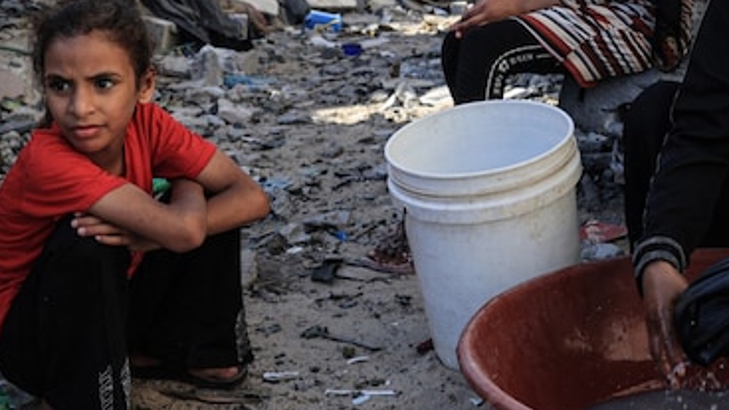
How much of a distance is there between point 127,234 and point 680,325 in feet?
3.76

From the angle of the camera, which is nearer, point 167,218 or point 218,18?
point 167,218

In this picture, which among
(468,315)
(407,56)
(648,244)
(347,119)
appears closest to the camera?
(648,244)

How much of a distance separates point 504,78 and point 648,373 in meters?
1.23

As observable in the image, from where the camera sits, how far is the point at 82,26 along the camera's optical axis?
247 cm

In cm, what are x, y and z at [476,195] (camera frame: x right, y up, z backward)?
(27, 2, -277)

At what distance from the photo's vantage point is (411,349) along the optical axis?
10.5 feet

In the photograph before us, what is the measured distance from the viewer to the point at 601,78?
3679mm

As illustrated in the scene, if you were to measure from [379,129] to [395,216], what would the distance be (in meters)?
1.47

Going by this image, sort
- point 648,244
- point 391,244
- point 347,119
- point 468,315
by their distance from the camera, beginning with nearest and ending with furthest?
point 648,244 < point 468,315 < point 391,244 < point 347,119

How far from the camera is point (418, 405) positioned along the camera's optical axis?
2866mm

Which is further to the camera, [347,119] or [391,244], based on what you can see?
[347,119]

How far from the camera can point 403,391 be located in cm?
296

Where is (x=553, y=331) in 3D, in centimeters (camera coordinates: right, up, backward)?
(42, -28, -259)

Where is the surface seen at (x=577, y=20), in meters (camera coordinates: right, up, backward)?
(0.67, 0.58, -3.62)

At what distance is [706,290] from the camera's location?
207 cm

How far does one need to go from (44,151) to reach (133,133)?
24cm

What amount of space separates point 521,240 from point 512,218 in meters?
0.07

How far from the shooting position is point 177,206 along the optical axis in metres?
2.62

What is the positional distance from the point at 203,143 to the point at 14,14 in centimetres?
421

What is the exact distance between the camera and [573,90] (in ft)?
12.8

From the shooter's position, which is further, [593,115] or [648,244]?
[593,115]

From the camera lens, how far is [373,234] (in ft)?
13.5
